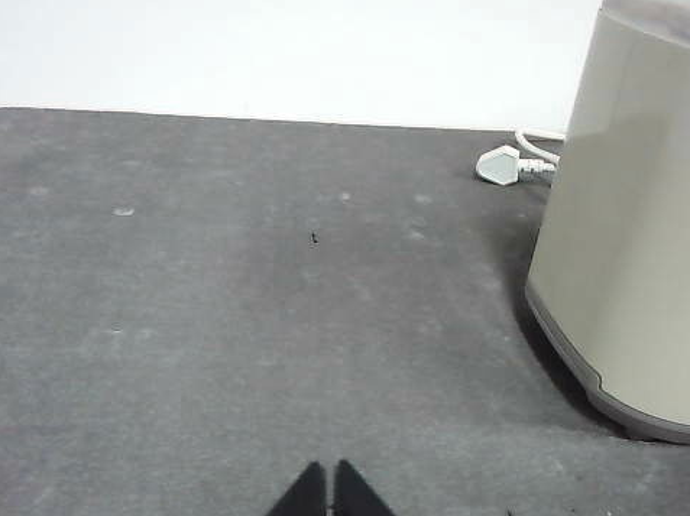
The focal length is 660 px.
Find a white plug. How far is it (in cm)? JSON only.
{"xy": [501, 165], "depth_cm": 59.1}
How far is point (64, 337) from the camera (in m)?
0.355
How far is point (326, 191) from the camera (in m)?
0.555
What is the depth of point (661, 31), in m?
0.253
